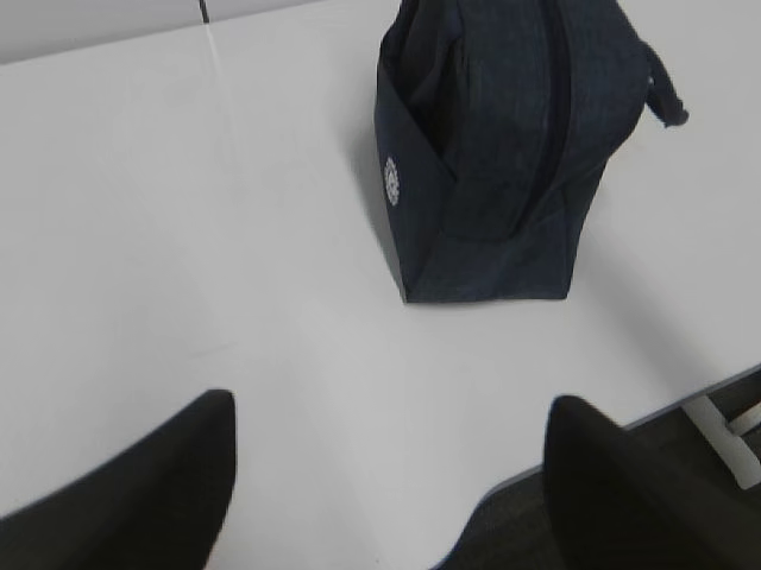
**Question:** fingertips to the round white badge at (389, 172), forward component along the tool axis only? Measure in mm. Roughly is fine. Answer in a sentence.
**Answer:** Ignoring sideways offset, the round white badge at (389, 172) is ahead of the fingertips along the gripper's pointing direction by 328 mm.

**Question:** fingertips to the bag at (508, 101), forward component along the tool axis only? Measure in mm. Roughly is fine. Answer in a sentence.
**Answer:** Ignoring sideways offset, the bag at (508, 101) is ahead of the fingertips along the gripper's pointing direction by 220 mm.

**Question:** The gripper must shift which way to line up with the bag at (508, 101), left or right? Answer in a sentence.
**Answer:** In this image, the bag at (508, 101) sits on the gripper's right.

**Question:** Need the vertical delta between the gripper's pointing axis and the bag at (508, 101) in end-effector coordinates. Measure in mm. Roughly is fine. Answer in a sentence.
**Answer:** The vertical component of the bag at (508, 101)'s offset from the gripper axis, in the wrist image, is 45 mm up.

